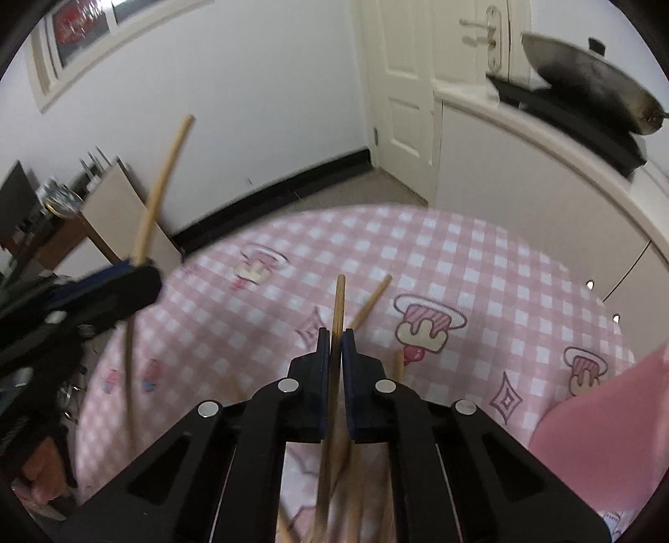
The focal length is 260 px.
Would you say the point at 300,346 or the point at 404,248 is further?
the point at 404,248

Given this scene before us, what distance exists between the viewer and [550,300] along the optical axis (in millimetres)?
154

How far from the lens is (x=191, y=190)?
1239mm

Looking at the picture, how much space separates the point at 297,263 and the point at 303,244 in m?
0.02

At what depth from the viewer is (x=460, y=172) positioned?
386mm

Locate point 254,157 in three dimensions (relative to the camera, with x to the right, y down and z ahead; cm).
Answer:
(-43.3, -63.4, 128.2)

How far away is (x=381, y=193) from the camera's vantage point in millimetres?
1388

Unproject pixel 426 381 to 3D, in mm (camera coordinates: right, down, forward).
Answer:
(58, 68, 144)

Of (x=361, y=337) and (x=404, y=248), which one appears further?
(x=404, y=248)

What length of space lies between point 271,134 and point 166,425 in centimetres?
140.6

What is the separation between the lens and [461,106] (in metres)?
0.30

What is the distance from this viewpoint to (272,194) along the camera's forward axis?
1.49 m

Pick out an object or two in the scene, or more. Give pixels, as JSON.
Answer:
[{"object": "pink cup", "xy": [606, 421]}]

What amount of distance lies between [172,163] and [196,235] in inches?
61.75

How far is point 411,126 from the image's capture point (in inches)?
42.20

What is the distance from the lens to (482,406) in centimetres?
12.5

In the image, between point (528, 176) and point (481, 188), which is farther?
point (481, 188)

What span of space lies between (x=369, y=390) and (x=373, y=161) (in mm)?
1685
